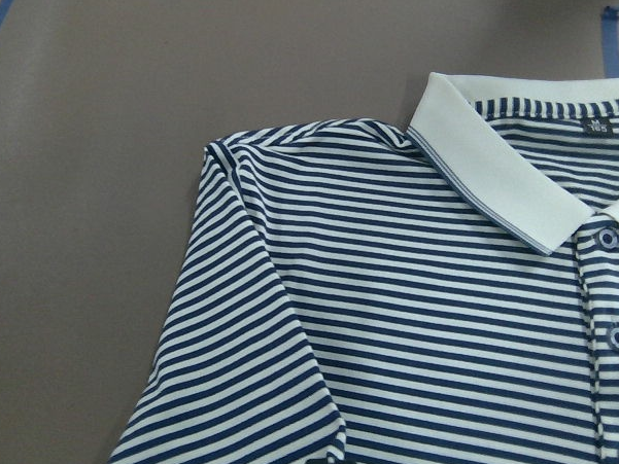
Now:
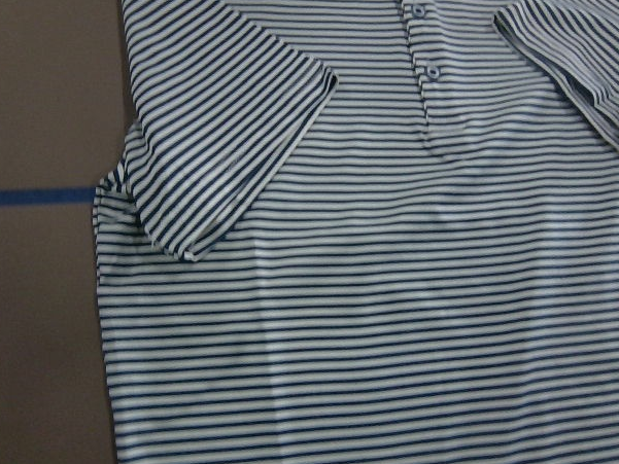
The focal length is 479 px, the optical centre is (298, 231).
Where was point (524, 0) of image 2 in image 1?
out of view
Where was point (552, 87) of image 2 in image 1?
out of view
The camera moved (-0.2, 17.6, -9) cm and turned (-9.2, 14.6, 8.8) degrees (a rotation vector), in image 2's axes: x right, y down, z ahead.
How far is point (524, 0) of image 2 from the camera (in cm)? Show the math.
In image 1: out of view, so can't triangulate
Estimated depth ≈ 37.5 cm
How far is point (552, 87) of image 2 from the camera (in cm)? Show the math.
In image 1: out of view, so can't triangulate
Estimated depth ≈ 36.2 cm
